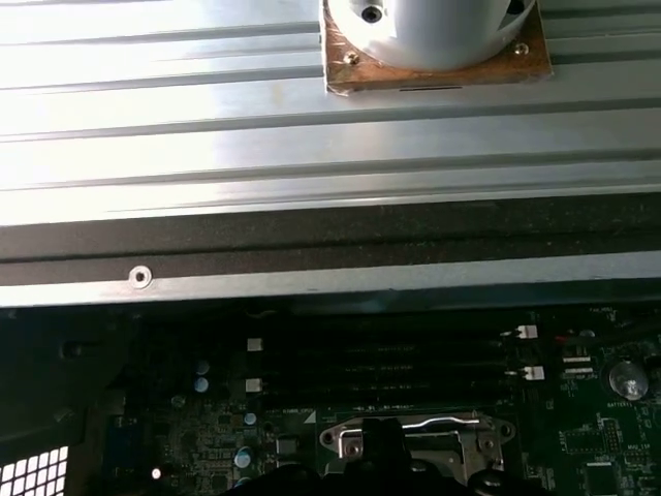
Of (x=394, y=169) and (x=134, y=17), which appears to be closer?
(x=394, y=169)

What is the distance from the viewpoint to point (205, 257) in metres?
0.089

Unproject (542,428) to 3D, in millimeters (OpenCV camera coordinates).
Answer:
(112, 93, 215)

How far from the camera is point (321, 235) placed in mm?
88

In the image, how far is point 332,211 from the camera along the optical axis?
89mm

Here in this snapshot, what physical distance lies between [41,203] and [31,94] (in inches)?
3.54

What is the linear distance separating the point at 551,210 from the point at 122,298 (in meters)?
0.094

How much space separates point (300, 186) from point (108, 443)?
0.183m

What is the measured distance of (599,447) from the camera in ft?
0.694

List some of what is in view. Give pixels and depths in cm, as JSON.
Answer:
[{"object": "silvery cpu cover", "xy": [475, 442], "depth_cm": 20.8}, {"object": "lever", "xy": [441, 420], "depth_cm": 21.4}]

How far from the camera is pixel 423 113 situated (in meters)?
0.287

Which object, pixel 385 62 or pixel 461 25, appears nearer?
pixel 461 25

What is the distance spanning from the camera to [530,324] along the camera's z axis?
0.212m

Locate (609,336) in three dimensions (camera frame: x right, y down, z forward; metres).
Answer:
(0.154, 0.047, 0.225)

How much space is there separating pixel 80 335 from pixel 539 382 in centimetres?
22.1

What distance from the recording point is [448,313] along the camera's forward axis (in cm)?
23.0

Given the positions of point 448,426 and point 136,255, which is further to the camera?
point 448,426

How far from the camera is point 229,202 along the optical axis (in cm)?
27.4
